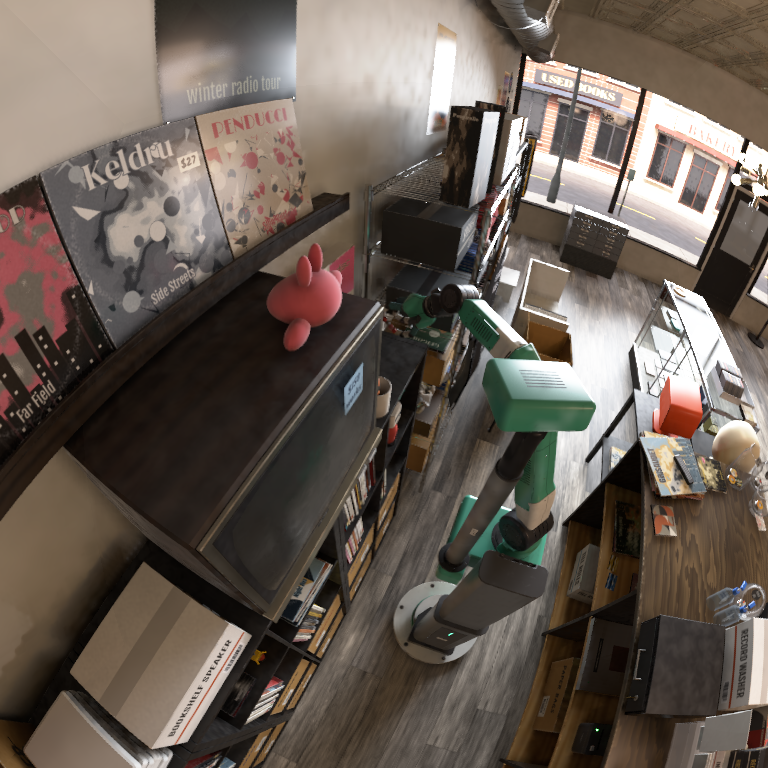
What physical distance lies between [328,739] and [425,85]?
321.5 cm

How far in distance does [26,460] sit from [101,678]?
421 millimetres

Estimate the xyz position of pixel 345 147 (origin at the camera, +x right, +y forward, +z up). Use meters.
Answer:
(-0.123, 1.068, 0.757)

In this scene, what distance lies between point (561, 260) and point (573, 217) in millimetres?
694

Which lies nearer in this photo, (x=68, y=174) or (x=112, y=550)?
(x=68, y=174)

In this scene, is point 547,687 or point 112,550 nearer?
point 112,550

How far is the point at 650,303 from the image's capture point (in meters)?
4.54

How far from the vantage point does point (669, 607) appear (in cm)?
96.7

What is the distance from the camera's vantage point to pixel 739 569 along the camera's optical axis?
3.346ft

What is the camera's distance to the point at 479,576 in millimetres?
842

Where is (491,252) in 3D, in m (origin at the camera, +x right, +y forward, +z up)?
(0.632, 2.113, 0.773)

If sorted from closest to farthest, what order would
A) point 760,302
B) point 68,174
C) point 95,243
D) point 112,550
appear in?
1. point 68,174
2. point 95,243
3. point 112,550
4. point 760,302

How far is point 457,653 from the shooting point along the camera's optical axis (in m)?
1.66

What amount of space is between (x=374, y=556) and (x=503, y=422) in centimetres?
185.9

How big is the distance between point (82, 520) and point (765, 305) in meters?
8.06

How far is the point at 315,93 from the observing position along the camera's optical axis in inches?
32.01

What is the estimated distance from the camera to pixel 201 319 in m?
0.67

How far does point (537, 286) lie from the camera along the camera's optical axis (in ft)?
10.36

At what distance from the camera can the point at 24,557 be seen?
0.44 meters

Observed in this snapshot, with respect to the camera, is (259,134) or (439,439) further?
(439,439)

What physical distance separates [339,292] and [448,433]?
2241mm

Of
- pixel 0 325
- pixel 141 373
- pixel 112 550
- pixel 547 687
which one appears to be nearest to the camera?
pixel 0 325

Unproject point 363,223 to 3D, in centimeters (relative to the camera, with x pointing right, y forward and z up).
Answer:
(-8.0, 141.1, 62.6)
